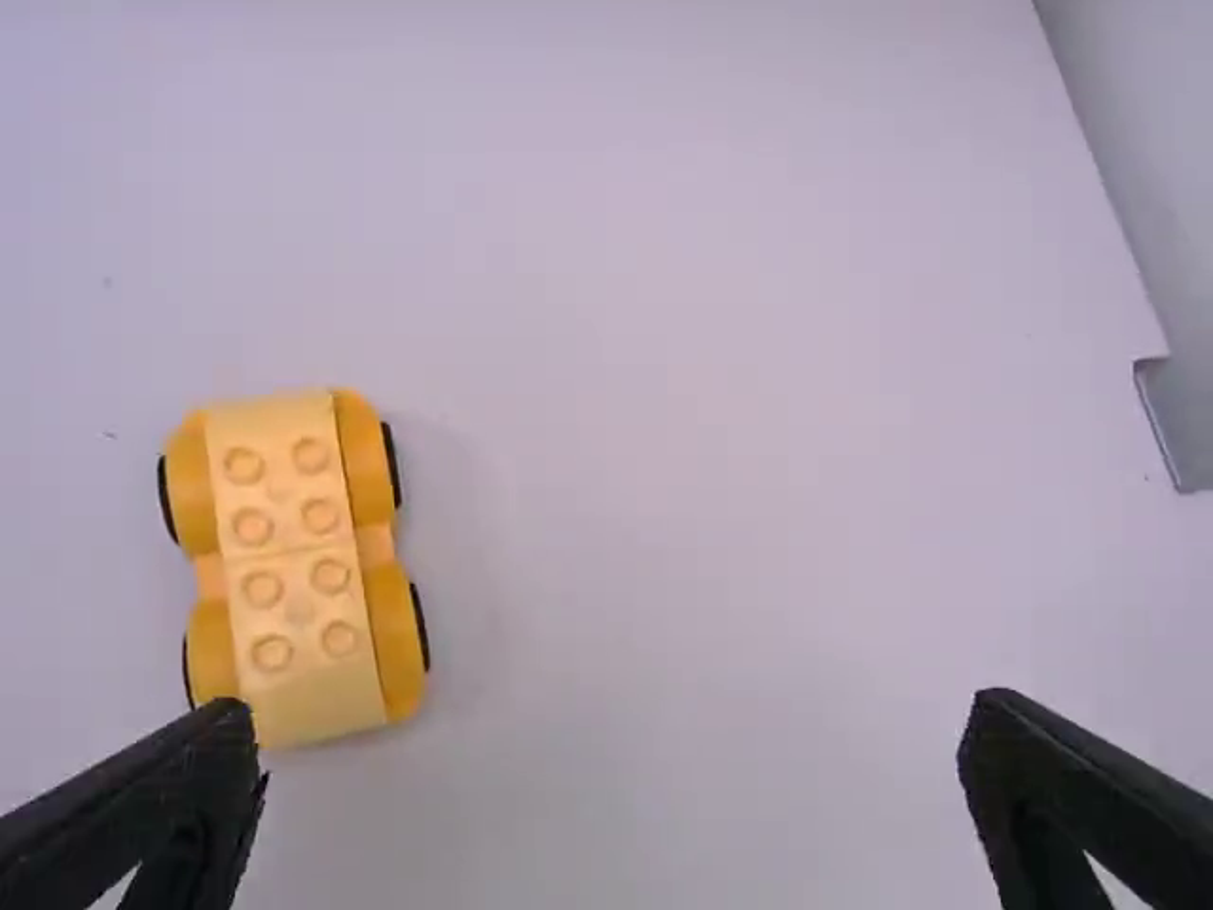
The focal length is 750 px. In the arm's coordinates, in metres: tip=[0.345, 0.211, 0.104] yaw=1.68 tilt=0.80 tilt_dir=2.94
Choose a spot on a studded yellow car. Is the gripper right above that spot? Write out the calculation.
Studded yellow car: pixel (279, 488)
Going straight down, the gripper lands at: (477, 710)
Gap right in the image ≈ -0.056 m
Gap up in the image ≈ 0.055 m
Image right, in the arm's axes = (cos(yaw), sin(yaw)) = (cos(1.68), sin(1.68)) = (-0.109, 0.994)
Image up, in the arm's axes = (-sin(yaw), cos(yaw)) = (-0.994, -0.109)
Move = gap right · image right + gap up · image up = -0.056 · (-0.109, 0.994) + 0.055 · (-0.994, -0.109) = (-0.049, -0.062) m
New position = tip + move = (0.345, 0.211) + (-0.049, -0.062) = (0.296, 0.149) m
Distance to move = √((-0.049)² + (-0.062)²) = 0.079 m
Lined up (within 0.02 m)? 0.079 ≥ 0.02, so no
